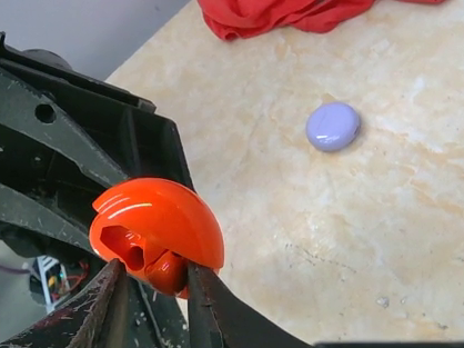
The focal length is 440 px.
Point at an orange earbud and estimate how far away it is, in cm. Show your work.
Position in the image: (153, 224)
Endpoints: (99, 197), (220, 267)
Span in the image = √((220 - 99)² + (267 - 197)²) = 140 px
Actual span ≈ 4.5 cm
Depth = focal length × actual span / span in the image = 440 × 4.5 / 140 = 14.1 cm
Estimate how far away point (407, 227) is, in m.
0.356
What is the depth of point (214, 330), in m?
0.086
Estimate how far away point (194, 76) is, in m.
0.581
